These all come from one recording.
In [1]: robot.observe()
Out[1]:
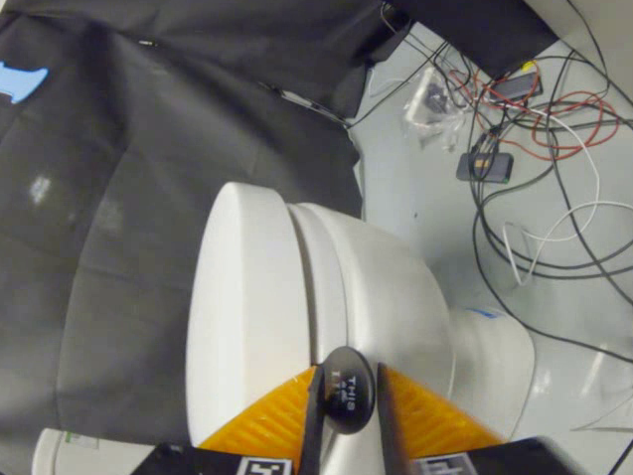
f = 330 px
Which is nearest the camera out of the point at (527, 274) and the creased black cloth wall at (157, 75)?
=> The point at (527, 274).
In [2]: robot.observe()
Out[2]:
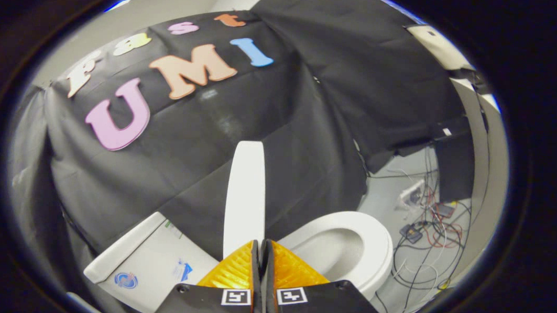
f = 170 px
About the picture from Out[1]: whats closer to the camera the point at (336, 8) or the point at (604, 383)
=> The point at (604, 383).
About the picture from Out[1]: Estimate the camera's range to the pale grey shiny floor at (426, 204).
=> 77.1 cm.
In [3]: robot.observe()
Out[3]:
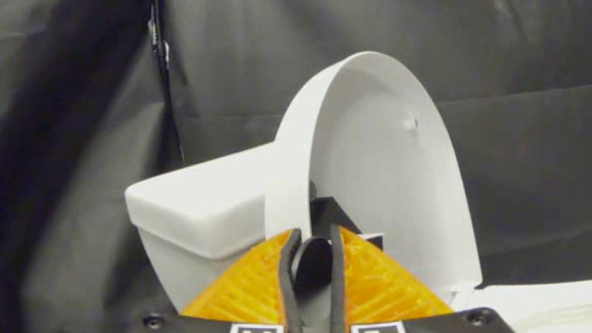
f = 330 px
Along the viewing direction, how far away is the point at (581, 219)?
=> 56.6 cm.
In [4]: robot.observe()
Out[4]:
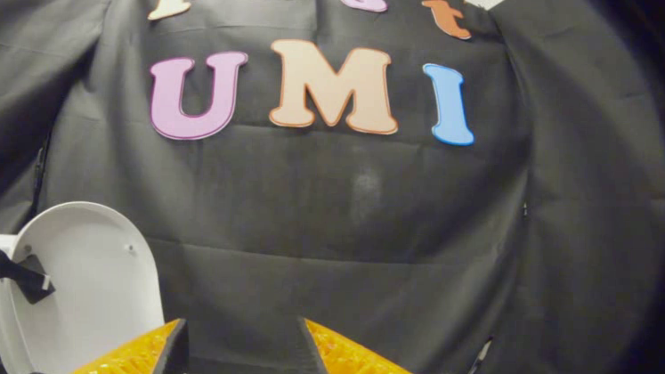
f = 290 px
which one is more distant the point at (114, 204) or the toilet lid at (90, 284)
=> The point at (114, 204).
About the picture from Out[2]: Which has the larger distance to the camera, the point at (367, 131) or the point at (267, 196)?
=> The point at (367, 131).
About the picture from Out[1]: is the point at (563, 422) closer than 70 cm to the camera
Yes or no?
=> Yes.
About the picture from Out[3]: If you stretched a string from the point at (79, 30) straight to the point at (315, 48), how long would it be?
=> 44.1 cm.
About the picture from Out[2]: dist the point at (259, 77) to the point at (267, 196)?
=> 67.7 cm.
